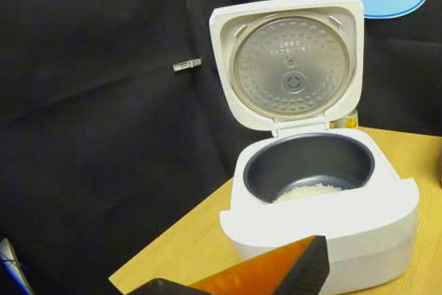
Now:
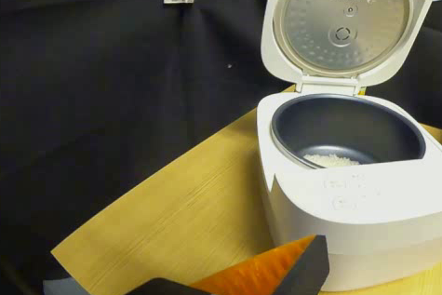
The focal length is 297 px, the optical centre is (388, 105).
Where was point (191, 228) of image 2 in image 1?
[210, 254]
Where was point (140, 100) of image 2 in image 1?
[178, 153]
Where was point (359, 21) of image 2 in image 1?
[303, 68]
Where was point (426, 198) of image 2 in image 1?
[327, 229]
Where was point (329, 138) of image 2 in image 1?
[310, 171]
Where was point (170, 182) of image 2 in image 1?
[197, 221]
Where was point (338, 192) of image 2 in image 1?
[257, 225]
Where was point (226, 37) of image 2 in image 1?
hidden
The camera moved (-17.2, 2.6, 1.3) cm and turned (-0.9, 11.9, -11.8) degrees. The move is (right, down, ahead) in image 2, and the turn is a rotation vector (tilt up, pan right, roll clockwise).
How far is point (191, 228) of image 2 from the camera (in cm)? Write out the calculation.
Same point in image 1: (210, 254)
Lens distortion: too large to triangulate
Estimated depth ≈ 29.8 cm
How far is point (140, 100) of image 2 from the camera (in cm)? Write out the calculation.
Same point in image 1: (178, 153)
Lens distortion: too large to triangulate
Estimated depth ≈ 63.6 cm
